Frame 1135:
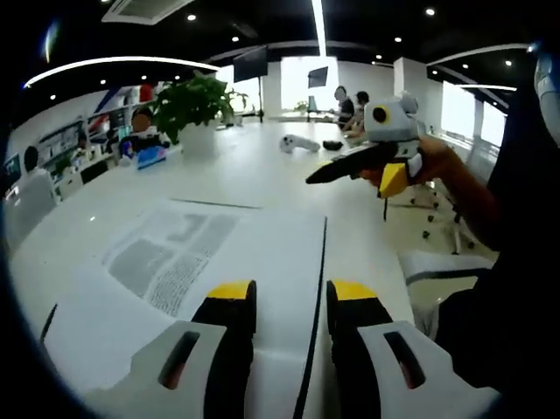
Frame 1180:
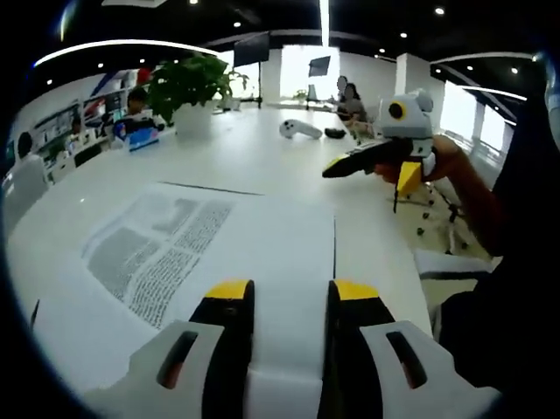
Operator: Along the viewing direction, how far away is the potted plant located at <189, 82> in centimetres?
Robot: Estimated at 41.2 centimeters.
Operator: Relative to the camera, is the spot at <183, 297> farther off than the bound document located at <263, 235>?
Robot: nope
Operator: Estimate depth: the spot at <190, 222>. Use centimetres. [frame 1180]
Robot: The spot at <190, 222> sits about 18.2 centimeters away.
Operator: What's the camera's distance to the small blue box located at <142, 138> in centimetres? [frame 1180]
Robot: 50.4 centimeters from the camera.
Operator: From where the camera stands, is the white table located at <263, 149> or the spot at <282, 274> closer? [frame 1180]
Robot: That's the spot at <282, 274>.
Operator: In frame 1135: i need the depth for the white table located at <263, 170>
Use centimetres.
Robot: Maybe 43.0 centimeters.
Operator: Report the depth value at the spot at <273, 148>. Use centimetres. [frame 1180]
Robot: Roughly 43.4 centimeters from the viewpoint.
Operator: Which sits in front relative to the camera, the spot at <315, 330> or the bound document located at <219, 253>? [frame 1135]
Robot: The spot at <315, 330> is in front.
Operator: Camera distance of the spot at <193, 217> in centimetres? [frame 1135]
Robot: 24.8 centimeters from the camera.
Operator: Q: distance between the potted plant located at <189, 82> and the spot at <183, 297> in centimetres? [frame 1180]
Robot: Somewhere around 57.9 centimeters.
